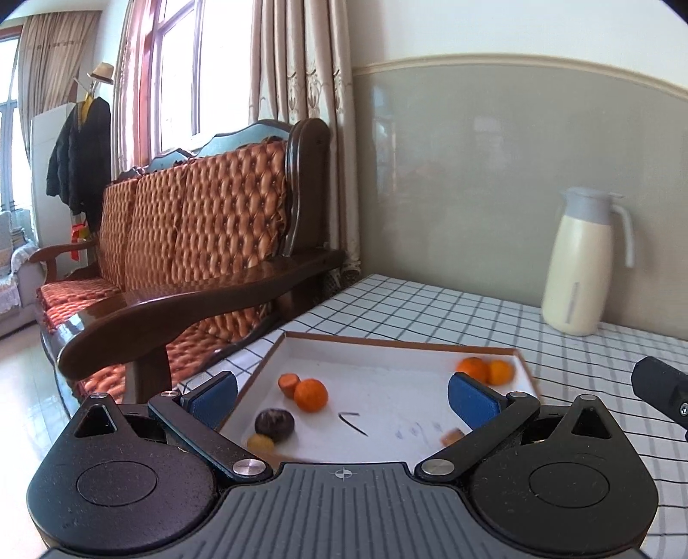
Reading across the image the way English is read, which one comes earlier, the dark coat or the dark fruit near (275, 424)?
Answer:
The dark coat.
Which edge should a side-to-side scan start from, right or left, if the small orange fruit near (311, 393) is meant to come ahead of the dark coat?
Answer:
Right.
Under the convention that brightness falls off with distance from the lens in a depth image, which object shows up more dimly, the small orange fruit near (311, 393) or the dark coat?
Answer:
The dark coat.
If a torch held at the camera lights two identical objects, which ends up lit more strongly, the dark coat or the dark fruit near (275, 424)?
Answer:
The dark fruit.
